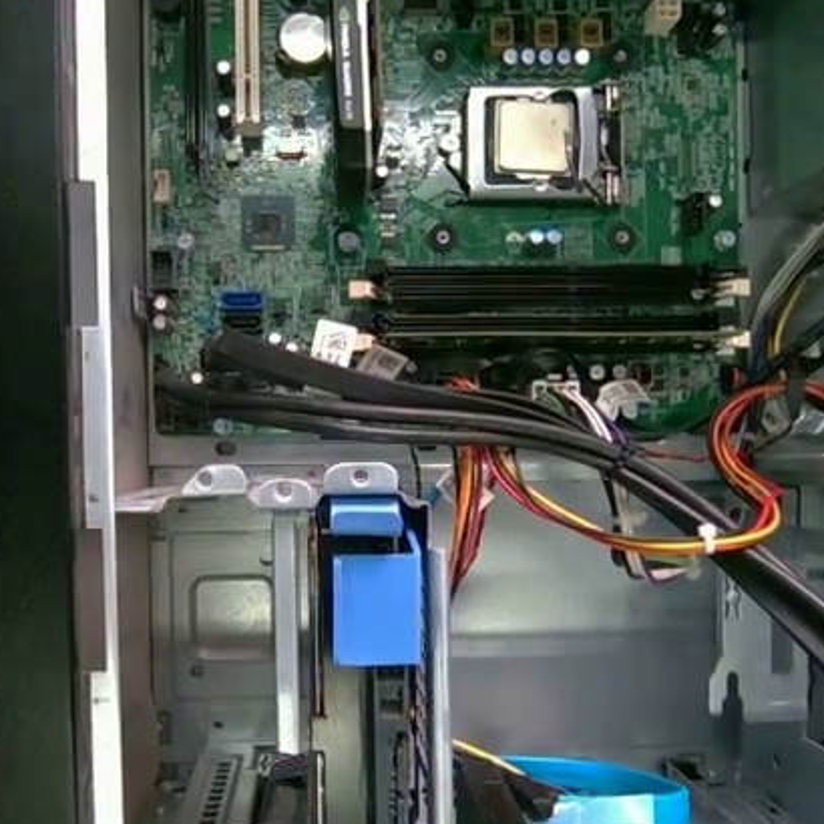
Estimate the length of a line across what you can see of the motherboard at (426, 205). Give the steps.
Physical span: about 24.3 cm
Endpoints: (149, 205), (738, 205)
Span in pixels = 738 - 149 = 589 px
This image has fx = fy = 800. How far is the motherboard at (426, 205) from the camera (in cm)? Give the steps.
Distance = focal length * physical span / span in pixels = 800 * 24.3 / 589 = 33.0 cm
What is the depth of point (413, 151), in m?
0.324
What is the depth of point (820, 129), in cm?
28.9
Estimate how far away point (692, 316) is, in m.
0.319
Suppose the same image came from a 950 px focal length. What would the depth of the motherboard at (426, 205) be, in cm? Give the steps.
Distance = focal length * physical span / span in pixels = 950 * 24.3 / 589 = 39.2 cm
